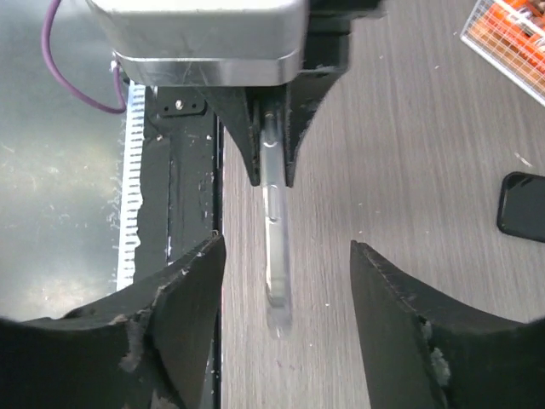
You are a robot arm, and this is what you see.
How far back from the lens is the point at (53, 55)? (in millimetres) 576 millimetres
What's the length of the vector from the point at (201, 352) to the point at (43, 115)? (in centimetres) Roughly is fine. 57 centimetres
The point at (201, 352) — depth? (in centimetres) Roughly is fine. 12 centimetres
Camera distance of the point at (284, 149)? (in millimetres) 199 millimetres
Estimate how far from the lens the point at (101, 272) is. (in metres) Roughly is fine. 0.49 metres
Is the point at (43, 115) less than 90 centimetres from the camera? Yes
